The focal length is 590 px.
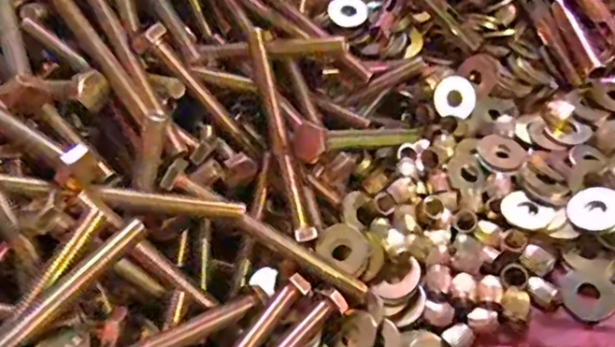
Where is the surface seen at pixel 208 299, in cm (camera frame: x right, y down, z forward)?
(-4.4, 5.6, 26.1)

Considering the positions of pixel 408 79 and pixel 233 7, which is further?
pixel 408 79

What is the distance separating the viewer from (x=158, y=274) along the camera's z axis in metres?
0.25

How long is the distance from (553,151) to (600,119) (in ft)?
0.12

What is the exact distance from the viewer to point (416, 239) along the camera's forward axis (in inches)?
11.22

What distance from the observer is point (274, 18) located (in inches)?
12.35

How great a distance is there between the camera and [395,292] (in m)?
0.27

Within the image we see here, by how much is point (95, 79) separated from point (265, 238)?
0.334ft

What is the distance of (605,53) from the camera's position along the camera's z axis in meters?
0.34

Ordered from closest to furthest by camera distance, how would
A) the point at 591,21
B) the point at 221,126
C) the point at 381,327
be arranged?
1. the point at 381,327
2. the point at 221,126
3. the point at 591,21

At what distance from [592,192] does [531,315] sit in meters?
0.07

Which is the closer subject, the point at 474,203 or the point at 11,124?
the point at 11,124

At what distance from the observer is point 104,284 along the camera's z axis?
0.867 feet

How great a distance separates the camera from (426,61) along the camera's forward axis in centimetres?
35.2

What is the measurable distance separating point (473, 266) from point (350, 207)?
6.9 cm

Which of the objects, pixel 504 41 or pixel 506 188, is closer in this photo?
pixel 506 188

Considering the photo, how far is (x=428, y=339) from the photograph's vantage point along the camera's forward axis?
10.46 inches

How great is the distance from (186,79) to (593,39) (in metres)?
0.23

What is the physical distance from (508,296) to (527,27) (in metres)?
0.17

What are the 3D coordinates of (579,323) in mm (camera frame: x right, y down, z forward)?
(123, 68, 265)

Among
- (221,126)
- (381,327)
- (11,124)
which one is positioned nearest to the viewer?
(11,124)

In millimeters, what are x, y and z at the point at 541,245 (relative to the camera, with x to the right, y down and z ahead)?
(114, 35, 284)

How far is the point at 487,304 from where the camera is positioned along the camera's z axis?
27.0 centimetres
